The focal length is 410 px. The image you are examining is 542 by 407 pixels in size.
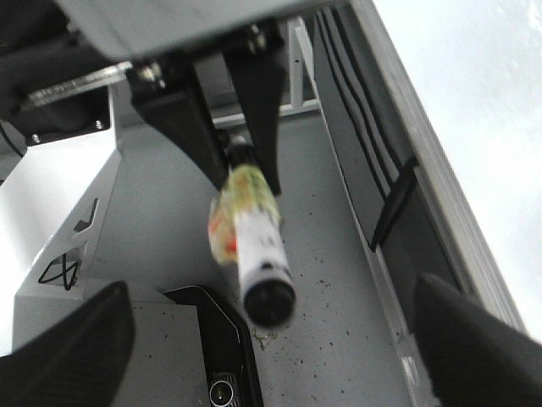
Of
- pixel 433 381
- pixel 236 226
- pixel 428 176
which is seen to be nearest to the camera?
pixel 433 381

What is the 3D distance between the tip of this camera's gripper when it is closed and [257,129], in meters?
0.080

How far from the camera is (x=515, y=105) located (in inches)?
10.83

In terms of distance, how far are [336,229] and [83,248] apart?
0.767 metres

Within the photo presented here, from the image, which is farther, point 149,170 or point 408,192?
point 149,170

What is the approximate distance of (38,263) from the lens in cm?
47.2

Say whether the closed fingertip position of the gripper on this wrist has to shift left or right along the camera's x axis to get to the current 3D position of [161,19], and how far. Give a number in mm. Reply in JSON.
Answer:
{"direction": "left", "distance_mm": 22}

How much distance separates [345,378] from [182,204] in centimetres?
65.5

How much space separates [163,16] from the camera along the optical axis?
77 mm

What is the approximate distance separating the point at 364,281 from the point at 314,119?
21.27 inches

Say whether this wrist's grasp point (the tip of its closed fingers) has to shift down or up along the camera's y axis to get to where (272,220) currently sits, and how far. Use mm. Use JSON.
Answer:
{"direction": "up", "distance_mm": 23}

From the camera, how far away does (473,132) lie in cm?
29.5

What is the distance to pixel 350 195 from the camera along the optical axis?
0.724 meters

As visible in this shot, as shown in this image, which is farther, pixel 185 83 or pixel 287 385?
pixel 287 385

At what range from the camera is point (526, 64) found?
0.895ft

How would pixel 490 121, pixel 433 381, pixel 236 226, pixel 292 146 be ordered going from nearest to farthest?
pixel 433 381, pixel 236 226, pixel 490 121, pixel 292 146

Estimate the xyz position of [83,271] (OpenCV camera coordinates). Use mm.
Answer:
(-249, 101, 545)

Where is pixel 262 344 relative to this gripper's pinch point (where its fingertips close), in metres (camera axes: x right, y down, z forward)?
(-0.029, 0.338, 0.911)

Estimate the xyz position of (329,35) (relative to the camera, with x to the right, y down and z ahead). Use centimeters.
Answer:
(8.3, -24.2, 63.3)

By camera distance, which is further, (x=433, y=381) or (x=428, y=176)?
(x=428, y=176)

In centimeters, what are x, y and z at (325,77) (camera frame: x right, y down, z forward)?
(8.8, -20.1, 71.5)

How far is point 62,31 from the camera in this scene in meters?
0.158

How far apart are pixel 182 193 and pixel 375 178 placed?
82.1cm

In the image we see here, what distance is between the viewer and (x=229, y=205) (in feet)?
0.517

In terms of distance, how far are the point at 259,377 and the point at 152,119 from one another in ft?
3.154

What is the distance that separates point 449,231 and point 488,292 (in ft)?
0.157

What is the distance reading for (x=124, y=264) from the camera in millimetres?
1169
